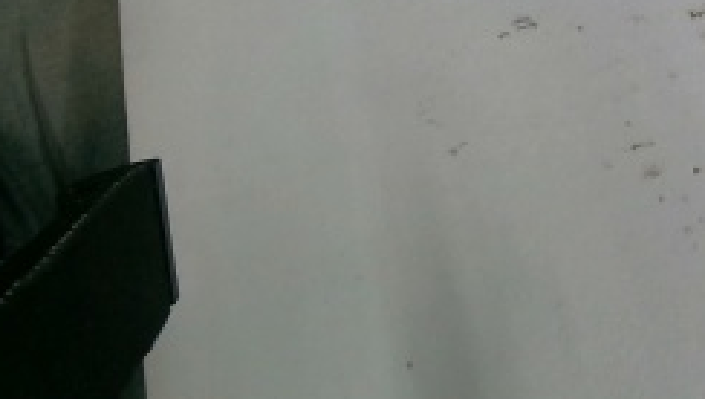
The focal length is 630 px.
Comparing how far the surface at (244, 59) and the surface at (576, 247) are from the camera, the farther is the surface at (244, 59).
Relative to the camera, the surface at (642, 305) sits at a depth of 19.7 cm.
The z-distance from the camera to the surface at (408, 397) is 20.3 cm.
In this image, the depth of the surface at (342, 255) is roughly 22.2 cm.
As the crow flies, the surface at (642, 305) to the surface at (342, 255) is 10.0 cm.
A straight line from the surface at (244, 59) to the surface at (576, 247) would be 14.8 cm long.
